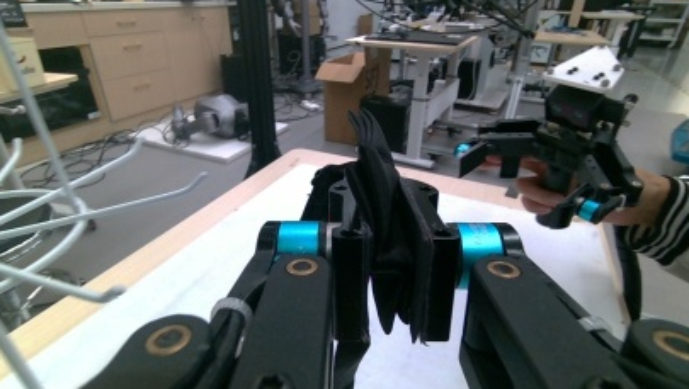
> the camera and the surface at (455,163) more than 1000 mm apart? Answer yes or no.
Yes
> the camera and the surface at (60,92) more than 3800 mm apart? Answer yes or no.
No
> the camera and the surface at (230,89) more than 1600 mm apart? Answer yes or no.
Yes
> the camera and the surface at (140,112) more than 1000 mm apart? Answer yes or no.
Yes
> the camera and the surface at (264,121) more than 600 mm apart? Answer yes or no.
Yes
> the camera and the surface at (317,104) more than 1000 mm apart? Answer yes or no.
Yes
